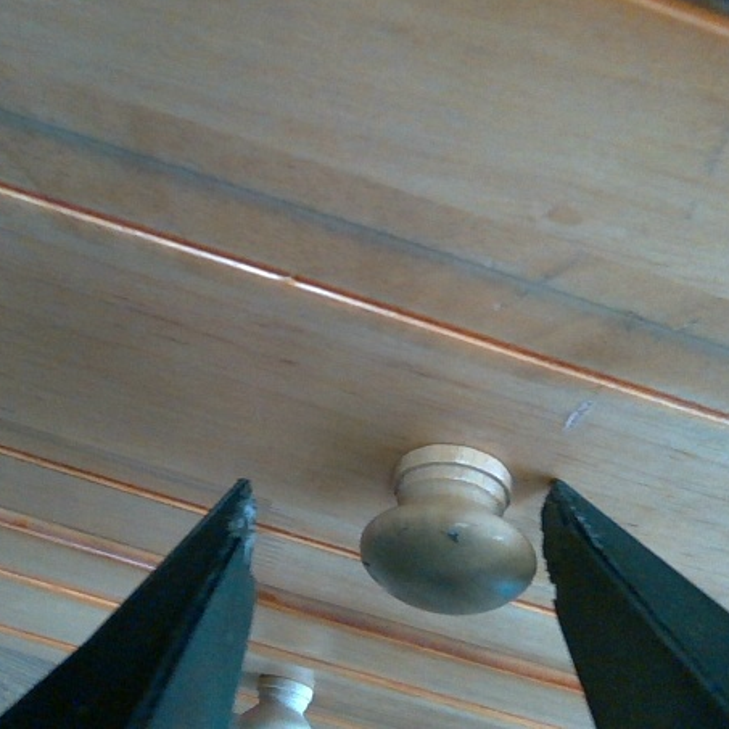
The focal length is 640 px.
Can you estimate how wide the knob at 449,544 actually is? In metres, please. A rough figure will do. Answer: 0.02 m
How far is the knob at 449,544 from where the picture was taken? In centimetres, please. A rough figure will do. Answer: 8 cm
